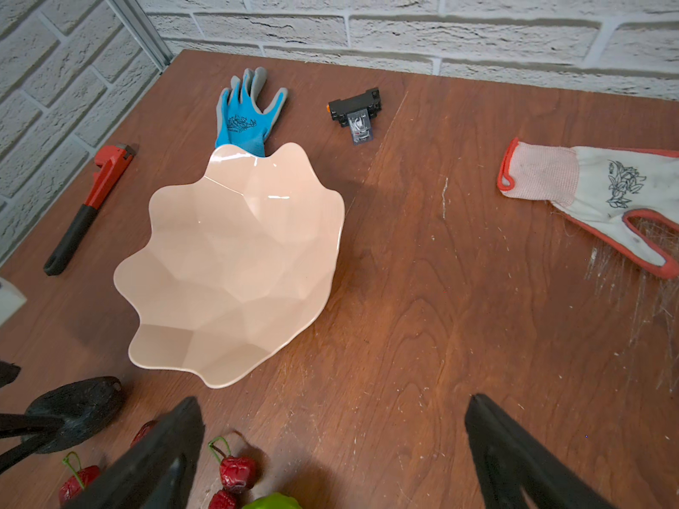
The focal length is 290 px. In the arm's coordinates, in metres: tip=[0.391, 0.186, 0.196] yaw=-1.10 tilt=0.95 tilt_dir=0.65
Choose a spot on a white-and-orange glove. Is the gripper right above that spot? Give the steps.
White-and-orange glove: at (604, 189)
Where the gripper would land: (383, 402)
Gap right in the picture ≈ 0.229 m
Gap up in the picture ≈ 0.173 m
Picture right, in the arm's axes = (cos(yaw), sin(yaw)) = (cos(-1.10), sin(-1.10)) = (0.454, -0.891)
Picture up, in the arm's axes = (-sin(yaw), cos(yaw)) = (0.891, 0.454)
Move = gap right * picture right + gap up * picture up = 0.229 * (0.454, -0.891) + 0.173 * (0.891, 0.454) = (0.258, -0.125) m
Target = tip + move = (0.391, 0.186) + (0.258, -0.125) = (0.649, 0.061) m
Length of the move = sqrt(0.258^2 + (-0.125)^2) = 0.287 m
Lined up (within 0.02 m)? 0.287 >= 0.02, so no
